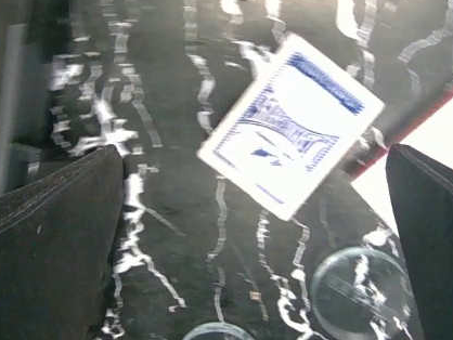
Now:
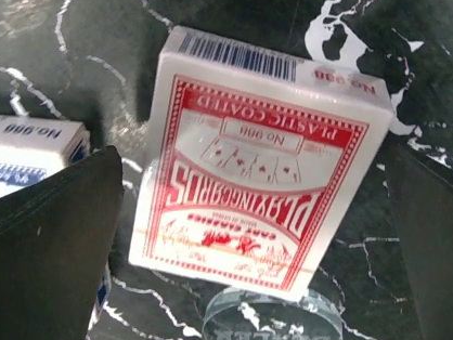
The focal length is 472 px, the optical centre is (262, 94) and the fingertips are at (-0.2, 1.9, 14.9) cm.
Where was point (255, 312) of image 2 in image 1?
[365, 269]
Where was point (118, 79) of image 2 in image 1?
[417, 89]
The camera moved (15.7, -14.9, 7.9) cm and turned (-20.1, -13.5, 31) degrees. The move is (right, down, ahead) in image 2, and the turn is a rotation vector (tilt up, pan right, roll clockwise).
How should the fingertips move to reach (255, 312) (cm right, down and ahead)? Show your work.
Match in image 1: (365, 269)
Lens distortion: small
Without the rotation = (365, 269) rotated by (20.1, 13.5, -31) degrees = (516, 0)
Parallax in y = 0 - 312 = -312 px
Pixels from centre = 0 - 94 = -94 px
Depth = (focal length * move down - pixels from centre * move ahead) / parallax = (472 * (-14.9) - (-94) * 7.9) / (-312) = (-7032.8 - (-742.6)) / (-312) = -6290.2 / (-312) = 20.2 cm
Right of the camera = (x - centre x) * depth / focal length = (255 - 262) * 20.2 / 472 = -0.3 cm
Down from the camera = (y - centre y) * depth / focal length = (312 - 94) * 20.2 / 472 = 9.3 cm
From the fingertips = (right, down, depth) - fingertips = (-0.3, 9.3, 20.2) - (-0.2, 1.9, 14.9) = (-0.1, 7.4, 5.3) cm
Between the fingers? no
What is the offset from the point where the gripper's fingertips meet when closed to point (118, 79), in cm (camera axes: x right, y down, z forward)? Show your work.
Match in image 1: (417, 89)
Lens distortion: small
Without the rotation = (417, 89) rotated by (20.1, 13.5, -31) degrees = (492, -223)
Parallax in x = 492 - 118 = 374 px
Pixels from centre = 492 - 262 = 230 px
Depth = (focal length * move right - pixels from centre * move ahead) / parallax = (472 * 15.7 - 230 * 7.9) / 374 = (7410.4 - 1817) / 374 = 5593.4 / 374 = 15.0 cm
Right of the camera = (x - centre x) * depth / focal length = (118 - 262) * 15.0 / 472 = -4.6 cm
Down from the camera = (y - centre y) * depth / focal length = (79 - 94) * 15.0 / 472 = -0.5 cm
From the fingertips = (right, down, depth) - fingertips = (-4.6, -0.5, 15.0) - (-0.2, 1.9, 14.9) = (-4.4, -2.4, 0.1) cm
Between the fingers? no
